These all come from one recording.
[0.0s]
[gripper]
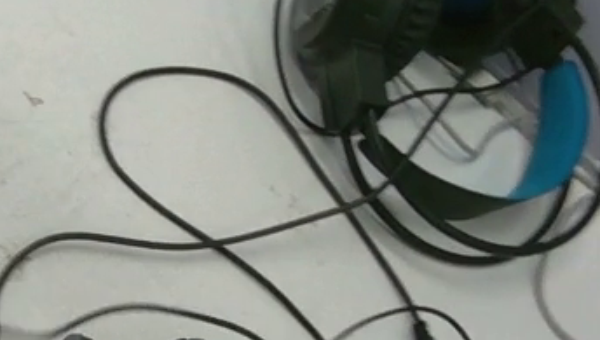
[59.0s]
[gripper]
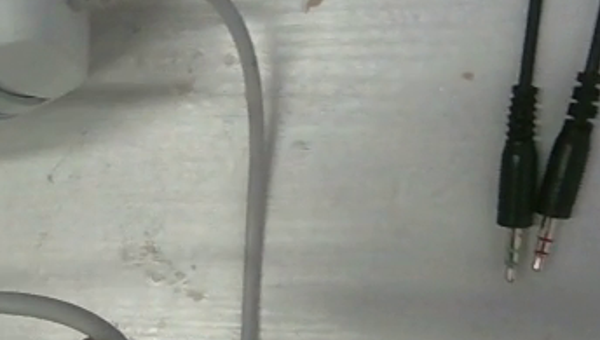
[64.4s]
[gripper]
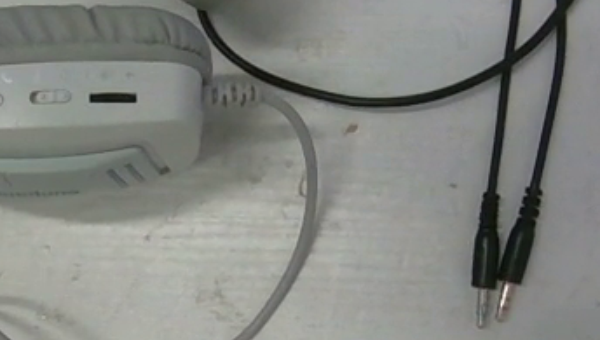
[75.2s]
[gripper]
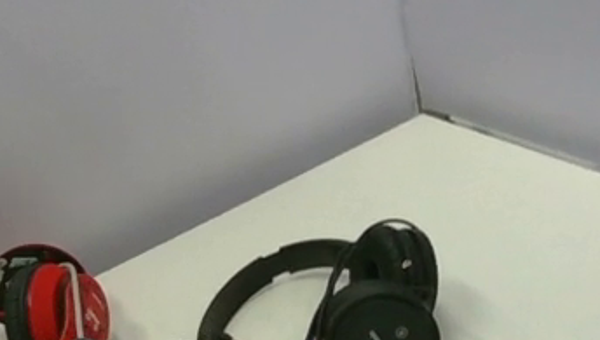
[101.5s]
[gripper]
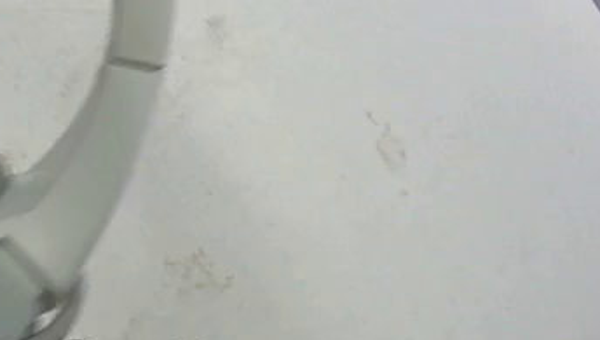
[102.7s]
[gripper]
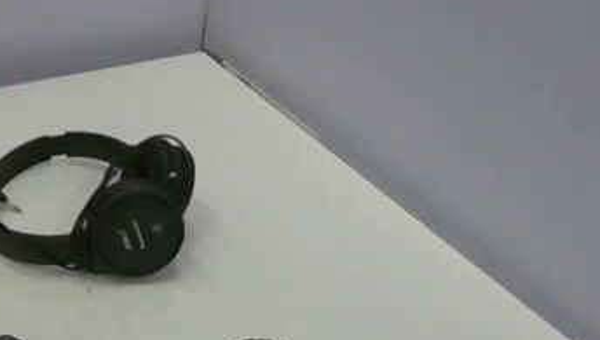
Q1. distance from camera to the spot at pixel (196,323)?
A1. around 0.521 meters

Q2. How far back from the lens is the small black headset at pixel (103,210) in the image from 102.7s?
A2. around 0.516 meters

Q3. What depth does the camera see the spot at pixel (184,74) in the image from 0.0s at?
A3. around 0.445 meters

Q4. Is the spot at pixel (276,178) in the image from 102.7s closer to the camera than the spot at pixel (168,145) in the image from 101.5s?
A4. nope

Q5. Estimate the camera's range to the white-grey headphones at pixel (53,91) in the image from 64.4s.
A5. around 0.228 meters

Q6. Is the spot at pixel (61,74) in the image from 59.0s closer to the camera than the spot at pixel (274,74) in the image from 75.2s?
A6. yep

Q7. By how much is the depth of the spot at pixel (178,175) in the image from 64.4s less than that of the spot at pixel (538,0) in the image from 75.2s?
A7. 0.342 meters

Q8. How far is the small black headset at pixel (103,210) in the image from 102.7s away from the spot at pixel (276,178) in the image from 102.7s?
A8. around 0.217 meters

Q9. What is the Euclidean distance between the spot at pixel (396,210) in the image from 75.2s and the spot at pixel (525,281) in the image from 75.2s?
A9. around 0.146 meters

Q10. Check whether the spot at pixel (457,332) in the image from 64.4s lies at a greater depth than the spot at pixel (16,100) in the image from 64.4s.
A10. yep

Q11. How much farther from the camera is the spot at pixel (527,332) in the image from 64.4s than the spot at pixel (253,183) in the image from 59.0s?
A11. 0.070 meters

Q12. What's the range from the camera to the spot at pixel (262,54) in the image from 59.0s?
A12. around 0.209 meters

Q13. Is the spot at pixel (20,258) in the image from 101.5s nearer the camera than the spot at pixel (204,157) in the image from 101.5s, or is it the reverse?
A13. the spot at pixel (20,258) in the image from 101.5s

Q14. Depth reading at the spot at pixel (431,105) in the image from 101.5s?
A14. around 0.484 meters

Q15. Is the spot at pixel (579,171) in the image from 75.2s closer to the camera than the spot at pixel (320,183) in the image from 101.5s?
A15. nope

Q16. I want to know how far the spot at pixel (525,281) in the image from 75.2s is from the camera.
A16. around 0.541 meters

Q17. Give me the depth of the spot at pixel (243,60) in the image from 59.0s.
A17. around 0.210 meters

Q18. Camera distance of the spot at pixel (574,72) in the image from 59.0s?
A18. around 0.199 meters

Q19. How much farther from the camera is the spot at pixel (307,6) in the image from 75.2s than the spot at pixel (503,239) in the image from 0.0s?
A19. 0.267 meters

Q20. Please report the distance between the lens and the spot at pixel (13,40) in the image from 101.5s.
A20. around 0.374 meters

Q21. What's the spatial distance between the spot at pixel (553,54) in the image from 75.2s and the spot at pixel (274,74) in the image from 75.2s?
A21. around 0.242 meters

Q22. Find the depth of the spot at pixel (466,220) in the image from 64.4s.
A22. around 0.292 meters

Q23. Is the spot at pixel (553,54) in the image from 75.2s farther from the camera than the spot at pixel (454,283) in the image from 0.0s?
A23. yep

